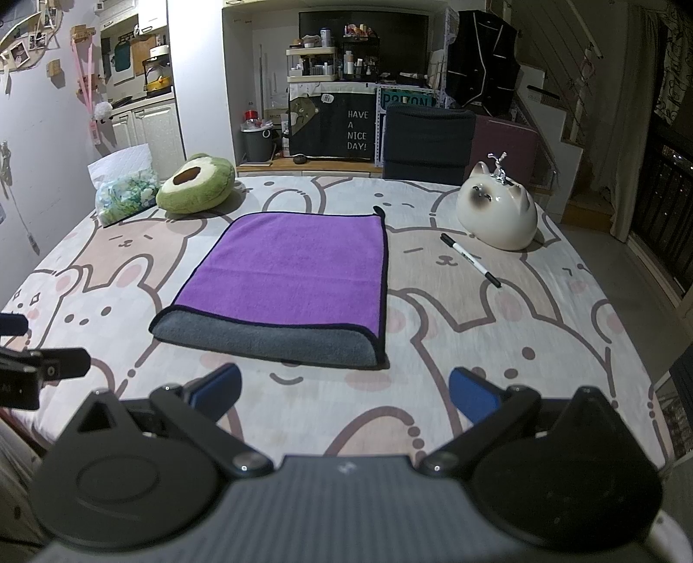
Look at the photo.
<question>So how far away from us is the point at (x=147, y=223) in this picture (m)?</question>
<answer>0.604 m</answer>
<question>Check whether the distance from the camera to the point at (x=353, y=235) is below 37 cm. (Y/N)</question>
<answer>N</answer>
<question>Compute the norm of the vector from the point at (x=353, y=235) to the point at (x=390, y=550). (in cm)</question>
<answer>52.8 cm</answer>
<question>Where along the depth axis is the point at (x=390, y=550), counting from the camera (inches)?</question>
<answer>1.4 in</answer>
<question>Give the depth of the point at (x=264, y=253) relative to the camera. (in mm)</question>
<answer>505 mm</answer>
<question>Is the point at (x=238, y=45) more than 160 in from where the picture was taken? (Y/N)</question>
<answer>N</answer>
